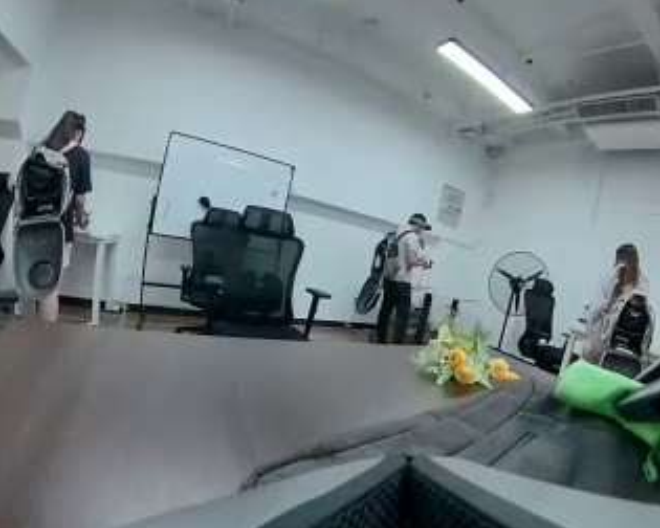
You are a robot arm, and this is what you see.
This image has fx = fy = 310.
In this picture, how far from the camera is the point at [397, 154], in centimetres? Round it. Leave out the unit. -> 386
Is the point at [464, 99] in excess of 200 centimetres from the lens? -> yes
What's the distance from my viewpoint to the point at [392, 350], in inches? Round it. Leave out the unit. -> 29
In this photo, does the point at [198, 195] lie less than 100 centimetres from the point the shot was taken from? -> no
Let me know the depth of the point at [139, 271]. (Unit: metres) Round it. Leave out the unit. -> 3.04
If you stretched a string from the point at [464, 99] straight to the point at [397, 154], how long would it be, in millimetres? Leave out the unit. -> 1145
